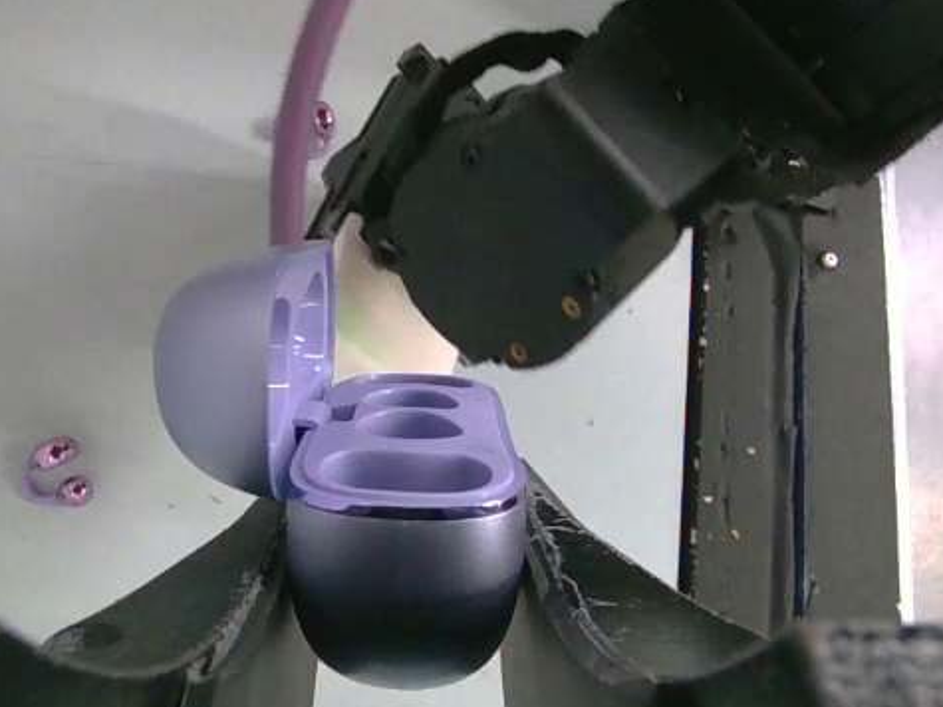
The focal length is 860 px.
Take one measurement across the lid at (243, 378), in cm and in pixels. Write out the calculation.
True size ≈ 2.6 cm
Edges: (243, 263), (243, 489)
Apparent size = 489 − 263 = 226 px
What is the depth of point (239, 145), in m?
0.41
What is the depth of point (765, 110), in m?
0.20
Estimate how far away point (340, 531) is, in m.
0.09
